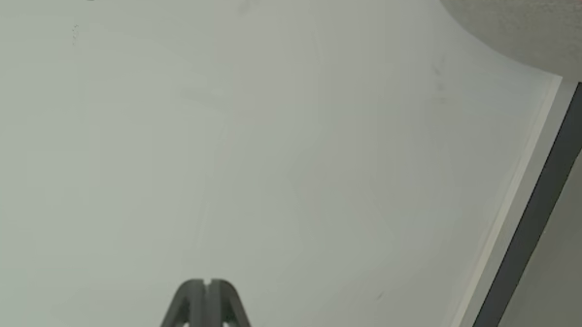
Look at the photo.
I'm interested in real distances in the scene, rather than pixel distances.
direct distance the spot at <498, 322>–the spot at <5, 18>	74.0 cm
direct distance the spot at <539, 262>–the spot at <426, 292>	15.8 cm
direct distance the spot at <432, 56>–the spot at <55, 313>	56.4 cm
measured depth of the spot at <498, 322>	70.5 cm
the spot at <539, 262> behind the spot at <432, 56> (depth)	10.6 cm
